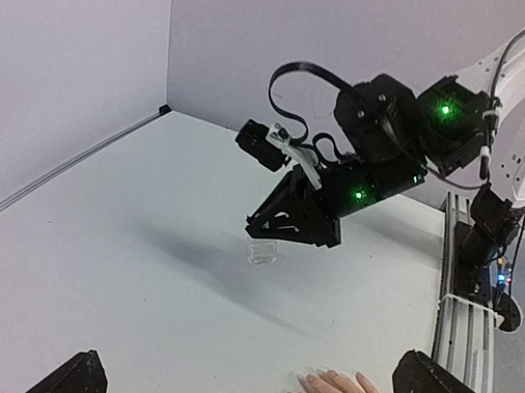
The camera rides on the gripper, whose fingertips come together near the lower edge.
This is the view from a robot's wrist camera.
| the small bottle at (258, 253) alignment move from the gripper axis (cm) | 0.5 to the right, 19.3 down |
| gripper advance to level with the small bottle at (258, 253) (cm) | 34.1 |
